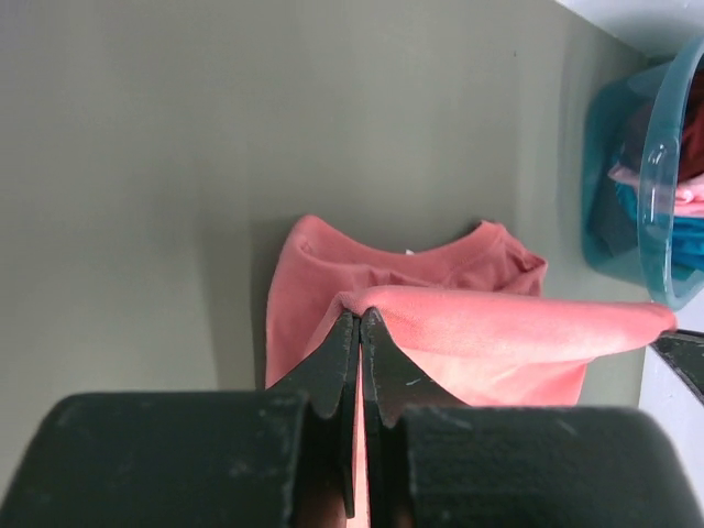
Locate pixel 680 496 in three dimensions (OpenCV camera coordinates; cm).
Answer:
(2.2, 1.6, 2.9)

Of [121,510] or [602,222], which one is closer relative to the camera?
[121,510]

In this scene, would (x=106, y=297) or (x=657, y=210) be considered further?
(x=657, y=210)

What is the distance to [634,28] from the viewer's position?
40.0cm

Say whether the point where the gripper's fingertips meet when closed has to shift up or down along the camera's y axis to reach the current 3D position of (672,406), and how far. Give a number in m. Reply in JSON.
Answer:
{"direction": "down", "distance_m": 0.217}

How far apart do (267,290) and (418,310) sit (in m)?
0.08

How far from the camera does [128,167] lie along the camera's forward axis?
171mm

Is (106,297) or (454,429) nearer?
(454,429)

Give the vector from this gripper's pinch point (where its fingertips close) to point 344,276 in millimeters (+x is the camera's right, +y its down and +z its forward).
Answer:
(-7, -12, 74)

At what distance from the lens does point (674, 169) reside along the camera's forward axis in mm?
344

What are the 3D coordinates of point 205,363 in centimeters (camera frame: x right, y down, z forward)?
(-7.1, 4.7, 20.1)

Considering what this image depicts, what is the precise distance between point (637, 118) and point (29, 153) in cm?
46.5

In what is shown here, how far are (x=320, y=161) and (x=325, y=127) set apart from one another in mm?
18

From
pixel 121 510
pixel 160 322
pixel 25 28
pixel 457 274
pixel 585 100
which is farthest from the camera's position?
pixel 585 100

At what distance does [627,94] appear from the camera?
404 mm

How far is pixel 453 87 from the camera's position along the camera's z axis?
0.956 ft

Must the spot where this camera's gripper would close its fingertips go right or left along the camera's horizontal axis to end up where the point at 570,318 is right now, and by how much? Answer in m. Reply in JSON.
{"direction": "right", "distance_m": 0.113}

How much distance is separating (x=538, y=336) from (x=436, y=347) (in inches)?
2.31

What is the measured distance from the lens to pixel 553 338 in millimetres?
219

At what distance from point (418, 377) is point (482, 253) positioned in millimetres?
246

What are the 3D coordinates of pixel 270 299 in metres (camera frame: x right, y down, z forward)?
(-0.043, 0.018, 0.213)

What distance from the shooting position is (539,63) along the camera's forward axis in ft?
1.17

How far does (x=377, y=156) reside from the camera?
0.833 feet

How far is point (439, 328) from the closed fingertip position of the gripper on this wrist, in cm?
5.2

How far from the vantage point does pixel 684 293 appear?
0.43 metres

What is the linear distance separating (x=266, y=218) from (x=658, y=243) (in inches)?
13.59

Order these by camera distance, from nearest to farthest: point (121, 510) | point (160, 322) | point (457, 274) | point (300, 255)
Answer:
point (121, 510)
point (160, 322)
point (300, 255)
point (457, 274)
